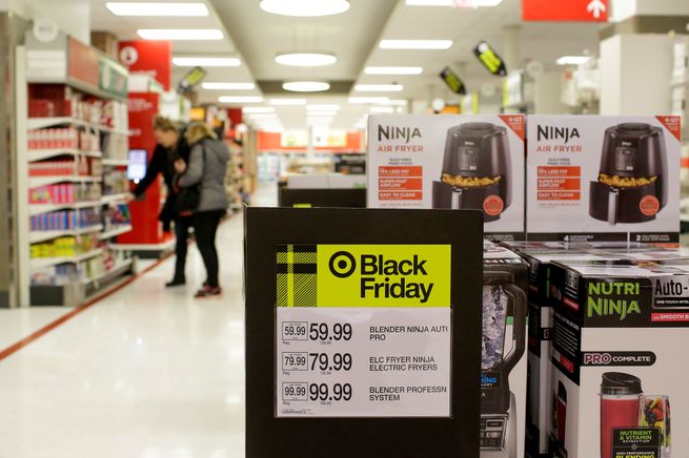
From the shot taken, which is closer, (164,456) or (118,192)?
(164,456)

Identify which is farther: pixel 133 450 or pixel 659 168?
pixel 133 450

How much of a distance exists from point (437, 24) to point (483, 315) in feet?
32.9

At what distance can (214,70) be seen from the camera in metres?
15.2

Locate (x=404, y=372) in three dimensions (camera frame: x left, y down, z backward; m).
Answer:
(-0.10, 0.23, -1.16)

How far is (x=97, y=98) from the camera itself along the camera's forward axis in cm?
805

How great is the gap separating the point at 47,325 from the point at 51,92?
2.35 meters

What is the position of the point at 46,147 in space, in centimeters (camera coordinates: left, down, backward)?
(276, -76, -658)

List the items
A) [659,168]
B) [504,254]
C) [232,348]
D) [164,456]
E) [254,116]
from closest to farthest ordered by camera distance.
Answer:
[504,254] → [659,168] → [164,456] → [232,348] → [254,116]

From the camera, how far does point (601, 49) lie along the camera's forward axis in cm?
603

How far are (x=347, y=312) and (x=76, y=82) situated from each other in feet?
20.8

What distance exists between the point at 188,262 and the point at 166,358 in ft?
16.0

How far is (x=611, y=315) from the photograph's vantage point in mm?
1215

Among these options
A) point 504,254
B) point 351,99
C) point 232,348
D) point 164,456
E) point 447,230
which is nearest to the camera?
point 447,230

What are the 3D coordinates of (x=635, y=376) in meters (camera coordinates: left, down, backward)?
(-0.50, 0.25, -1.23)

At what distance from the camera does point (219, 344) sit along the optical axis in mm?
5222

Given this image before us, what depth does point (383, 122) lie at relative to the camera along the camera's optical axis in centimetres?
176

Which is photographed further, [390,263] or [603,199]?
[603,199]

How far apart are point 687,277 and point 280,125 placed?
3508 centimetres

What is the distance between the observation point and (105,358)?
15.8ft

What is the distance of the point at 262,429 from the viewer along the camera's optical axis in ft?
3.81

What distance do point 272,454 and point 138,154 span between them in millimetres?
9446

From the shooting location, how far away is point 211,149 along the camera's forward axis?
277 inches
